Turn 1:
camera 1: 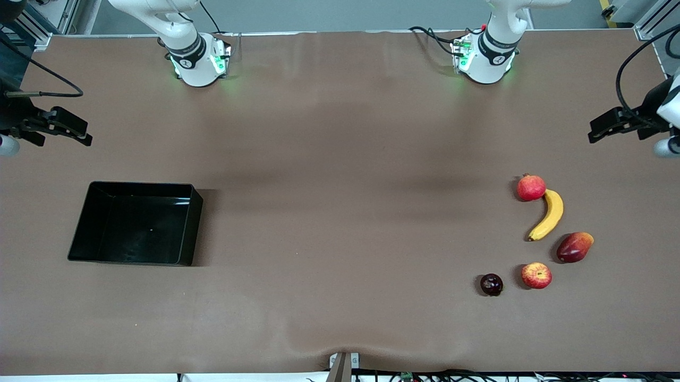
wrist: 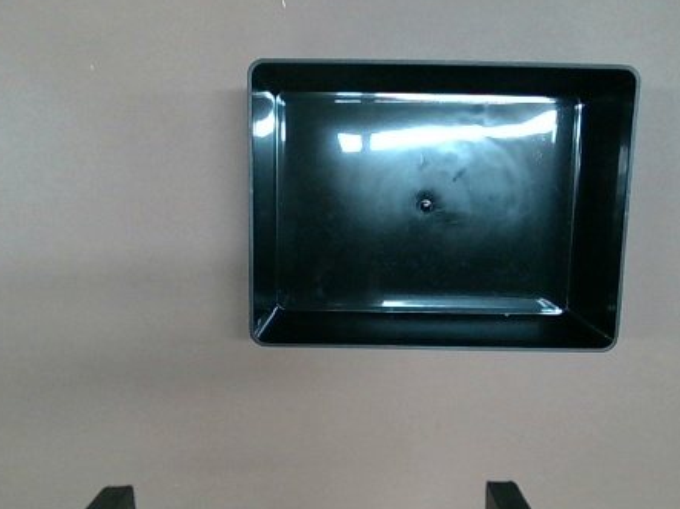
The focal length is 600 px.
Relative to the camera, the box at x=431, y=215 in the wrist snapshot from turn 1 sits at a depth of 60cm.
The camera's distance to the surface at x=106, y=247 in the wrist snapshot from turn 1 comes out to 62cm.
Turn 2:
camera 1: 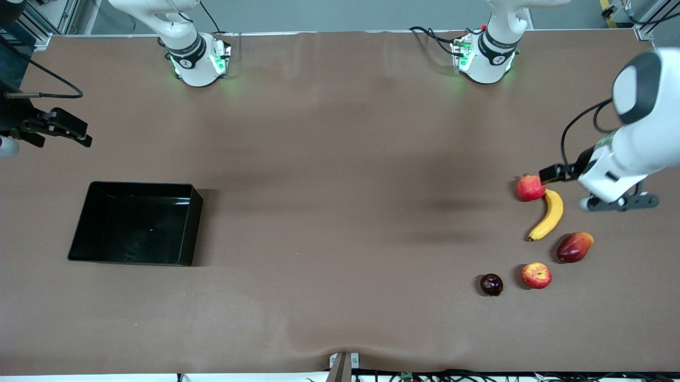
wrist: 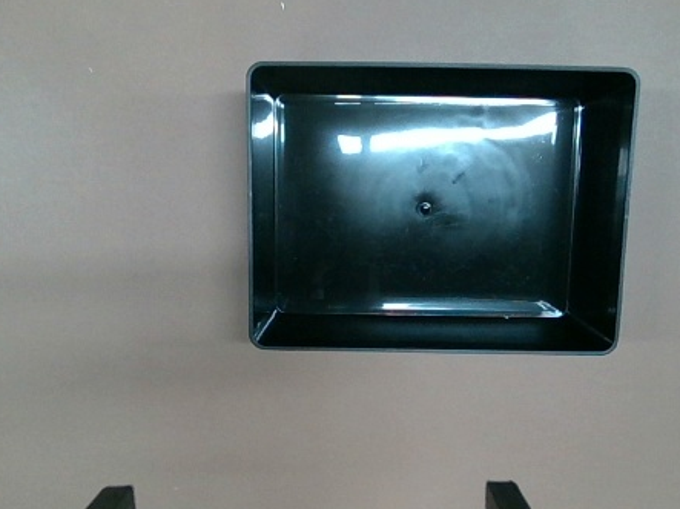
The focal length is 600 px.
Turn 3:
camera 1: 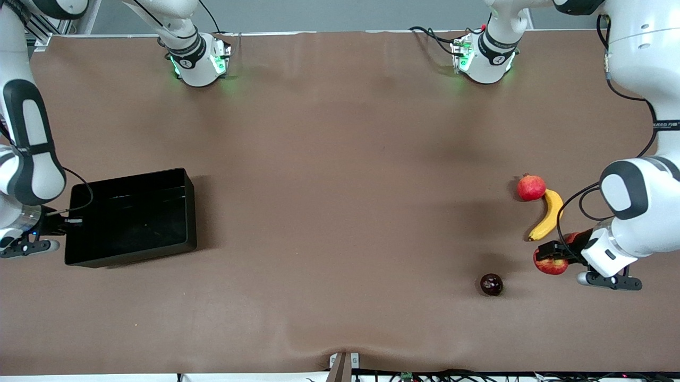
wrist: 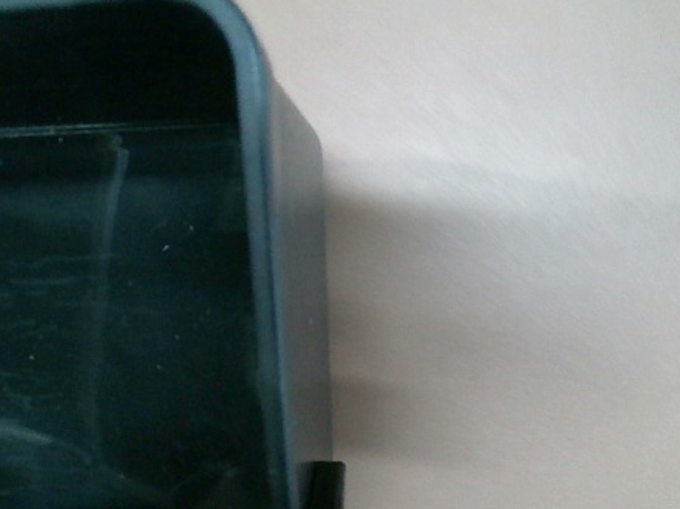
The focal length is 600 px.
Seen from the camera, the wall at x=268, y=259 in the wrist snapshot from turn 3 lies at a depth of 9cm.
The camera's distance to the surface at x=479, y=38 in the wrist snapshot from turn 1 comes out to 58cm.
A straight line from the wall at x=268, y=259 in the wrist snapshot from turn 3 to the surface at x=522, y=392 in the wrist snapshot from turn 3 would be 18cm long.
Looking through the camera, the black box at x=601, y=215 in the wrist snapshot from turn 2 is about 55cm away.
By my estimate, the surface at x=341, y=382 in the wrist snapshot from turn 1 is 63cm from the camera.
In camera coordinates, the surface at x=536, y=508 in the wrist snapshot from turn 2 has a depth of 63cm.
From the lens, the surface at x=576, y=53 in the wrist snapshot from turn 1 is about 58cm away.
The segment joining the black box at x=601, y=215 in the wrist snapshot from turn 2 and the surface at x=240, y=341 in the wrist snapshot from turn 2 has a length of 38cm.
